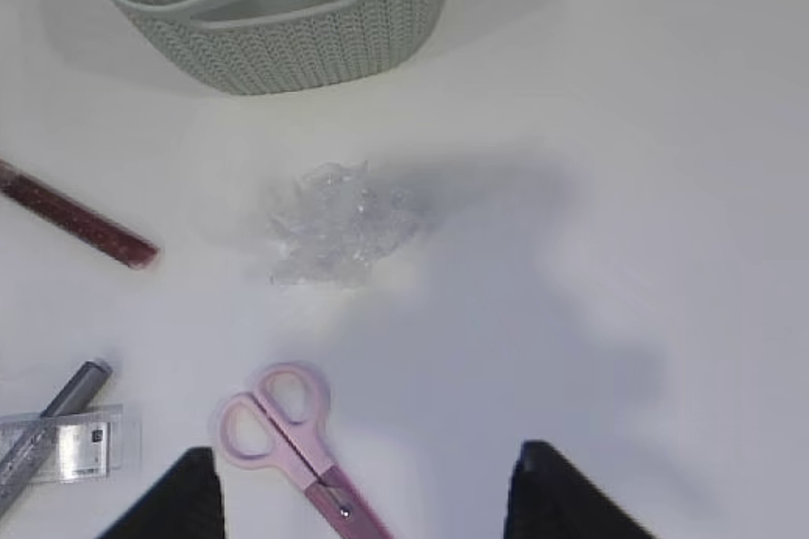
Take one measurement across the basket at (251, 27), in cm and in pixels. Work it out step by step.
True size ≈ 13.7 cm
Opposite edges: (136, 28), (432, 28)
Size in pixels = 432 - 136 = 296 px
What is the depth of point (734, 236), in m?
0.343
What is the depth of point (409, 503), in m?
0.332
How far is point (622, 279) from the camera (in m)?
0.345
